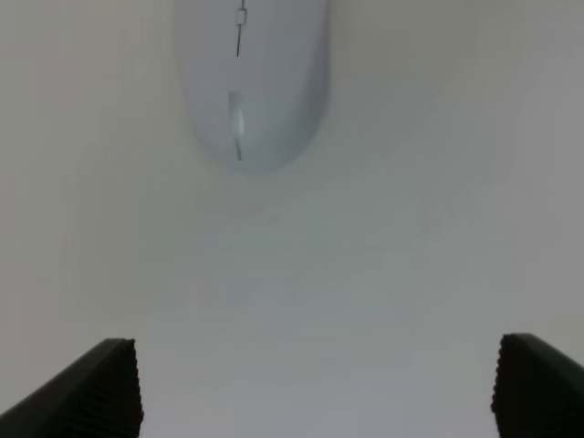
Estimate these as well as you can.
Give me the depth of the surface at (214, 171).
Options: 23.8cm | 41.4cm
23.8cm
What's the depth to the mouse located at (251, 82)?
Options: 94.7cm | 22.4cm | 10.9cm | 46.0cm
22.4cm
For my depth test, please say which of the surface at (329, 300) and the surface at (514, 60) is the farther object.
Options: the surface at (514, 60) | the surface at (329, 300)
the surface at (329, 300)
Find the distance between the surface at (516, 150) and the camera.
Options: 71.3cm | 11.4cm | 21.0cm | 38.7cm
21.0cm
